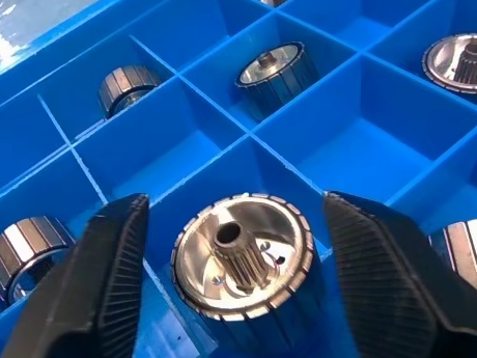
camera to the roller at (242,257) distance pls approx. 4.2 in
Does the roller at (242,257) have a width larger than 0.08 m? no
